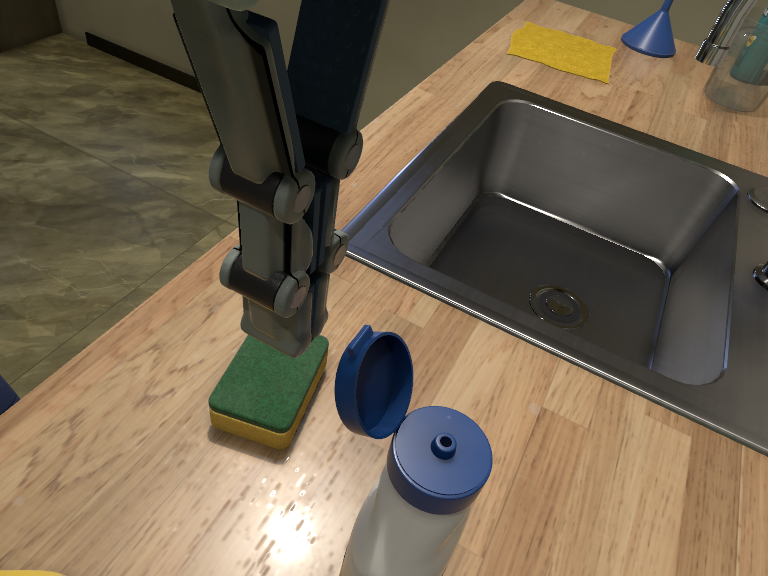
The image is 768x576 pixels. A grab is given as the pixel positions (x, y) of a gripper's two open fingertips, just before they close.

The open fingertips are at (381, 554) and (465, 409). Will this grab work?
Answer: Yes

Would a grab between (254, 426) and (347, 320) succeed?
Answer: No

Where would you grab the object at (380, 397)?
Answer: [[376, 523], [452, 406]]

